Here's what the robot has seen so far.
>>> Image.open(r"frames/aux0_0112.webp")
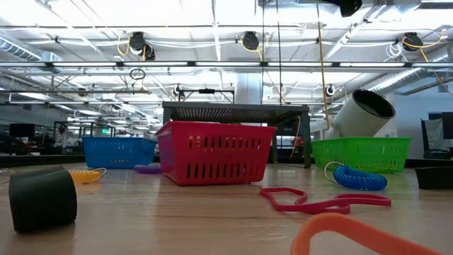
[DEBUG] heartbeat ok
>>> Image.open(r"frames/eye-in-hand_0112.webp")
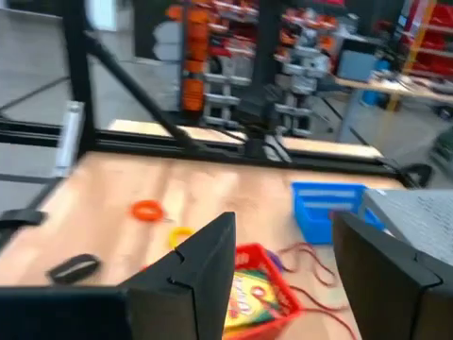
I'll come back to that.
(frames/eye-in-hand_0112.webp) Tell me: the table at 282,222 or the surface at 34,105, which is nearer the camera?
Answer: the table at 282,222
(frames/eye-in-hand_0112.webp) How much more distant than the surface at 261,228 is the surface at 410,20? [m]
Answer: 2.83 meters
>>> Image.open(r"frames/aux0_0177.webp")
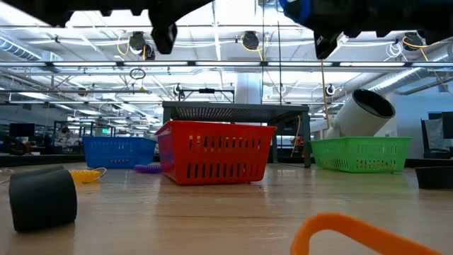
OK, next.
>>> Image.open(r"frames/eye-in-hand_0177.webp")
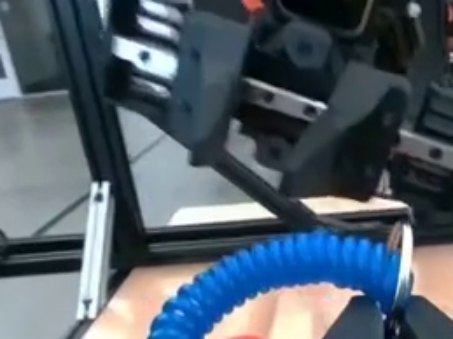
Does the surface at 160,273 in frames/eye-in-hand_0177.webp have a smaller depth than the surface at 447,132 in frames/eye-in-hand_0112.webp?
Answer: yes
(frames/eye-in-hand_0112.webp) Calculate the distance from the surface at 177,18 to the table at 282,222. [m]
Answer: 2.32 meters
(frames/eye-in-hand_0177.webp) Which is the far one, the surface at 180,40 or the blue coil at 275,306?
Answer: the blue coil at 275,306
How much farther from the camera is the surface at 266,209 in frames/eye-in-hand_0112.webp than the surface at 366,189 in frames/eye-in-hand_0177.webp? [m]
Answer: 0.31 meters
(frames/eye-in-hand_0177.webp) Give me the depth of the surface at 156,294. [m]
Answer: 0.61 meters
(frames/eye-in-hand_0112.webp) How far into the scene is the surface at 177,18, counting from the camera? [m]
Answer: 2.42 meters
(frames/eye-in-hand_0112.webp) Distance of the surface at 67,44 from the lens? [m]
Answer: 0.57 meters
